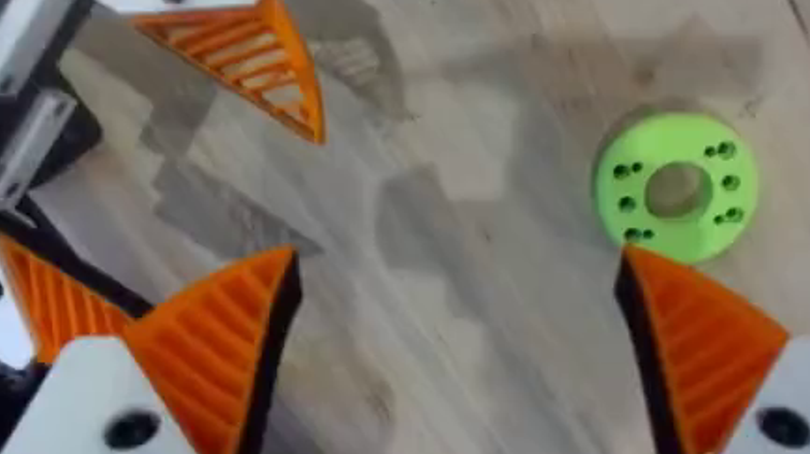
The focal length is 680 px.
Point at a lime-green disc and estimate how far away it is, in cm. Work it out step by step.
Location: (678, 189)
Endpoints: (600, 161), (754, 206)
Span in the image = √((754 - 600)² + (206 - 161)²) = 160 px
Real span ≈ 9.0 cm
Depth = focal length × real span / span in the image = 680 × 9.0 / 160 = 38.2 cm
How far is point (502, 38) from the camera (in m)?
0.39
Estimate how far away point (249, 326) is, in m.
0.15
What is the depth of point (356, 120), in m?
0.41
